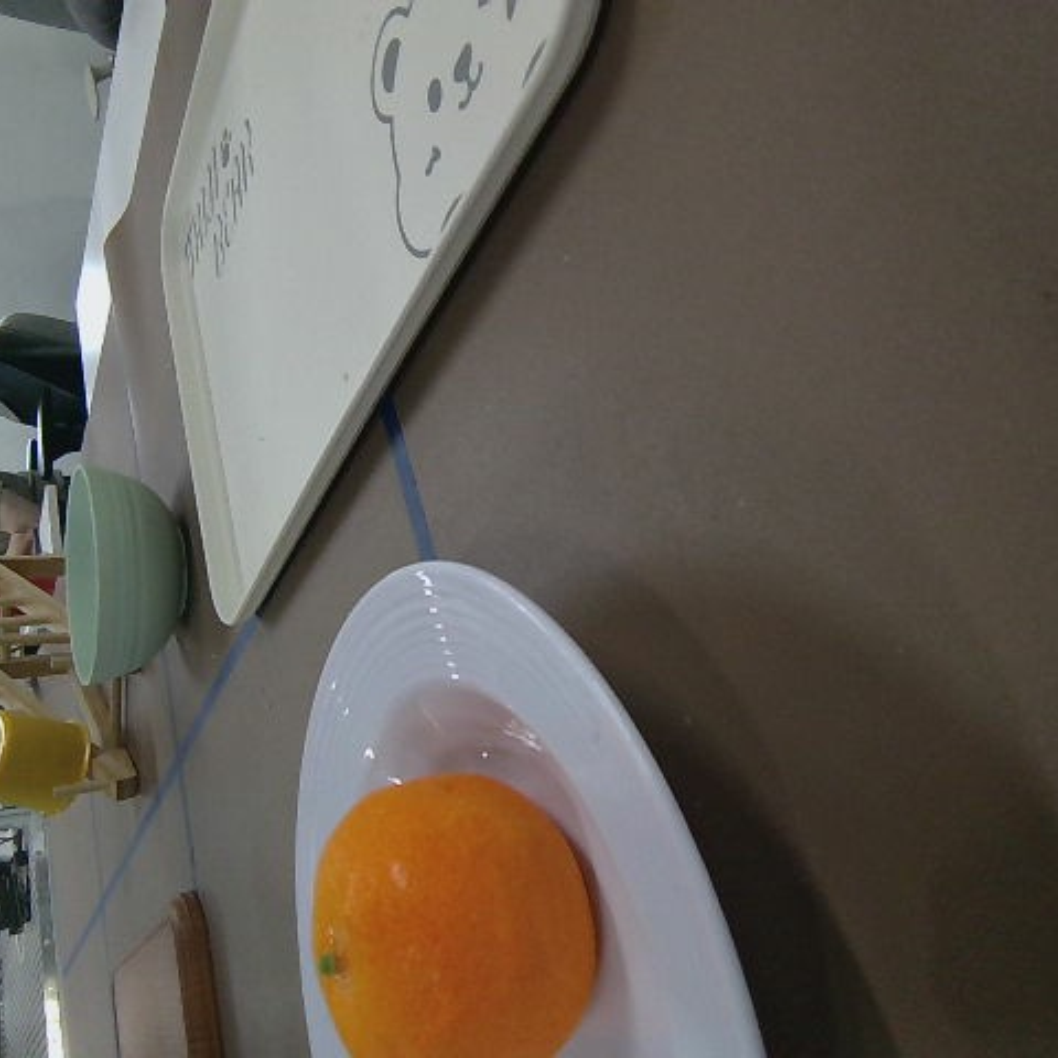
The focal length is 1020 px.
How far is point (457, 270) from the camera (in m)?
0.308
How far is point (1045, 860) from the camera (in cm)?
15.1
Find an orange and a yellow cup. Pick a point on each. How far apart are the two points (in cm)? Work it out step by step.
Orange: pixel (455, 920), depth ≈ 21.3 cm
Yellow cup: pixel (18, 754), depth ≈ 75.9 cm
Offset across the image ≈ 36.8 cm
Depth offset = 75.9 - 21.3 = 54.6 cm
Straight-line distance = sqrt(offset across the image^2 + depth offset^2) = sqrt(36.8^2 + 54.6^2) = 65.8 cm
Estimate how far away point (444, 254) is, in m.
0.290
